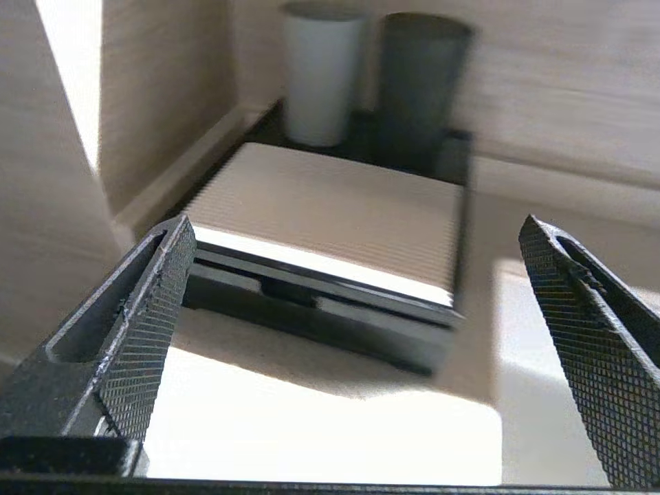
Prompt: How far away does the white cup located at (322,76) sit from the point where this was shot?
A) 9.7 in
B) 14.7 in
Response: B) 14.7 in

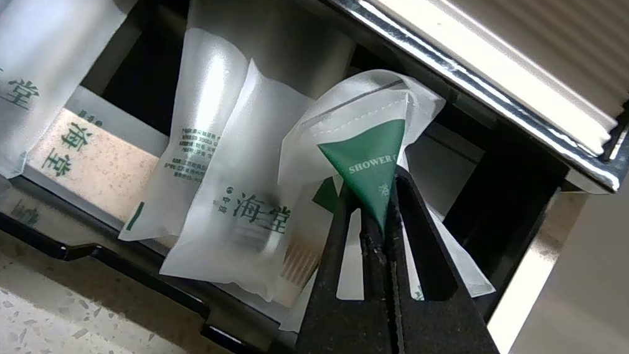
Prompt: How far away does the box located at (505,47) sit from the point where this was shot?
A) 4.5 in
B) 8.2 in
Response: A) 4.5 in

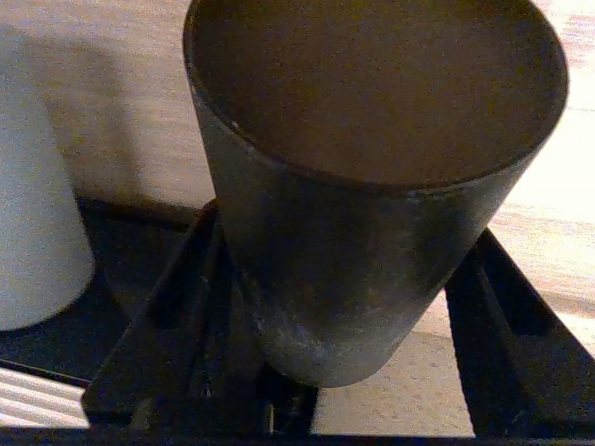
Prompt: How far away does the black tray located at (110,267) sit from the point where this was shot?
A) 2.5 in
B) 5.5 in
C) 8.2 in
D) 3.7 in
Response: C) 8.2 in

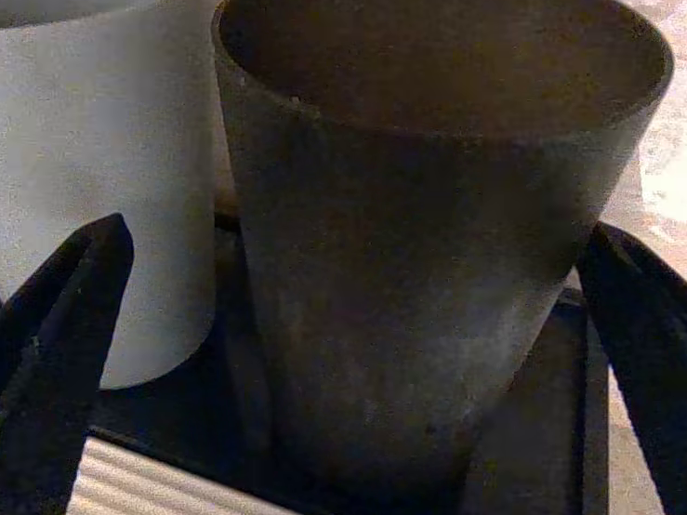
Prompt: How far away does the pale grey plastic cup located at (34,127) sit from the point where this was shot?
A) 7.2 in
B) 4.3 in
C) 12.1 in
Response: B) 4.3 in

